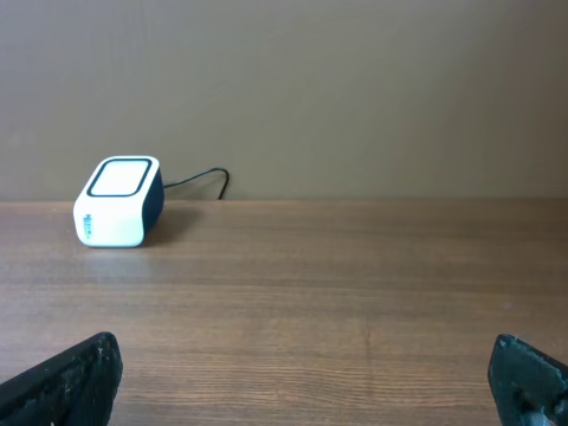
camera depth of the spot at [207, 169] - 25.2 inches
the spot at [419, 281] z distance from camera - 16.9 inches
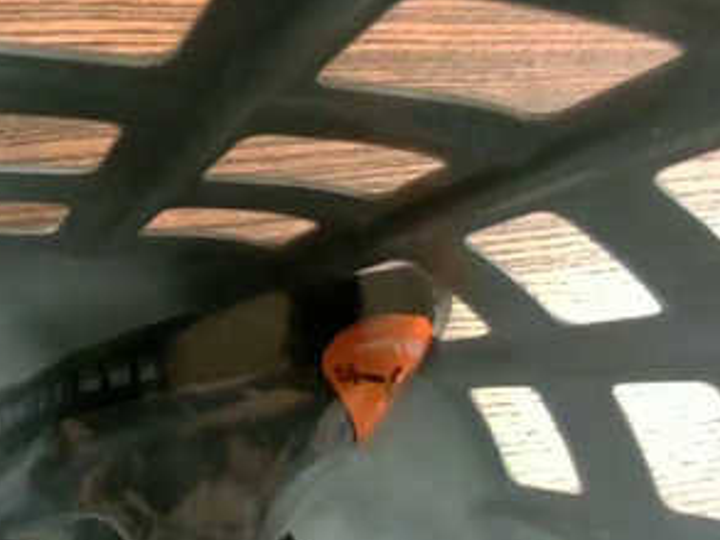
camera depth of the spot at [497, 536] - 4.7 inches
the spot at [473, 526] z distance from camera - 4.8 inches
